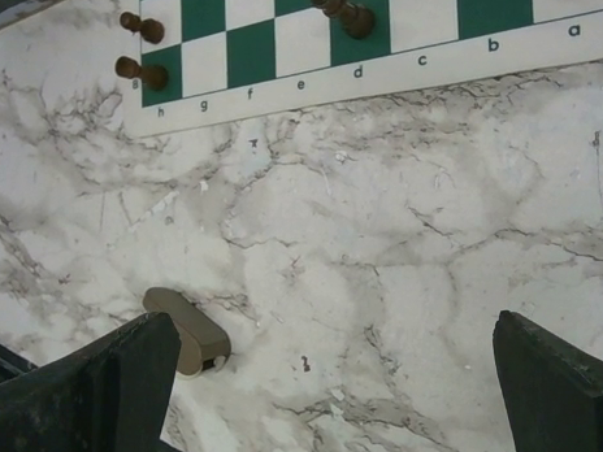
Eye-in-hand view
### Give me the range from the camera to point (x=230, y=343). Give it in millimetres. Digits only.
358

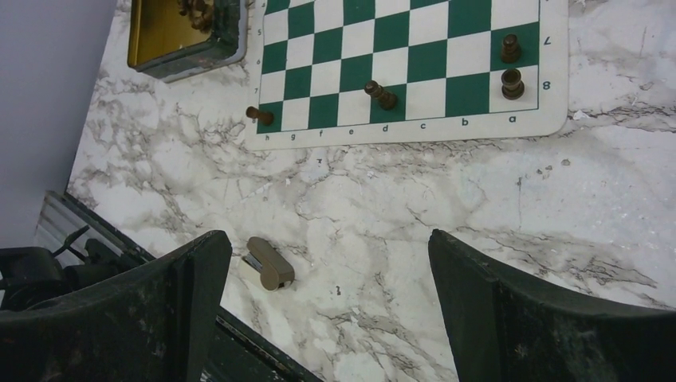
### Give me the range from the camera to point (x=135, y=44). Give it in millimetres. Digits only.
482

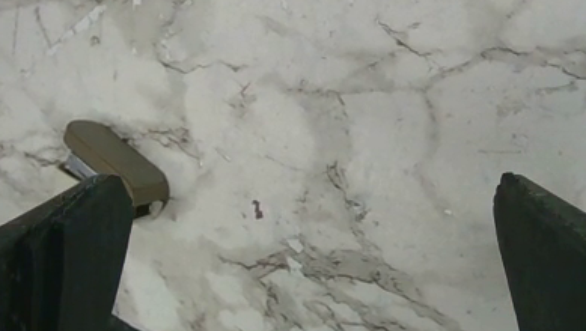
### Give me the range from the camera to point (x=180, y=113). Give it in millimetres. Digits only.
347

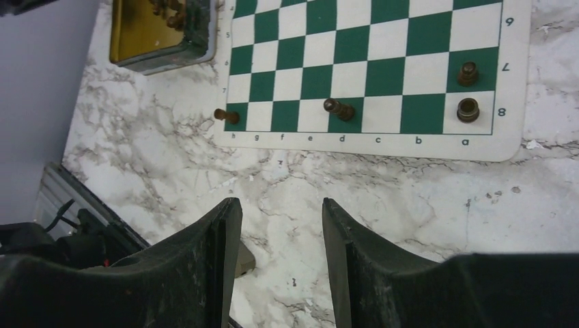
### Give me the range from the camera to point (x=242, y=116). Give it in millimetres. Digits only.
379

